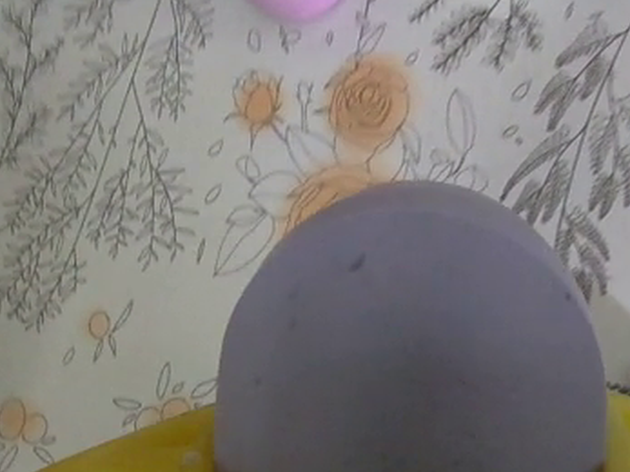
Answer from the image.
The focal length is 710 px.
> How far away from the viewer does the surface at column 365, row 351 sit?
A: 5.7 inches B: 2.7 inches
B
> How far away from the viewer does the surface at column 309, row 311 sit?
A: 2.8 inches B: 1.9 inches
A
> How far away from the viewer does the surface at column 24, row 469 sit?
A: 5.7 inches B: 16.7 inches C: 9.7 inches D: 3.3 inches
C
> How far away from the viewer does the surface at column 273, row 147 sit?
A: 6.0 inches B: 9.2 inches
B
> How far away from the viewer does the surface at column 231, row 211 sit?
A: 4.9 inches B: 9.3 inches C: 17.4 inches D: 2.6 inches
B
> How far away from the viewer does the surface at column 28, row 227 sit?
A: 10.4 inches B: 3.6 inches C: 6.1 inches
A
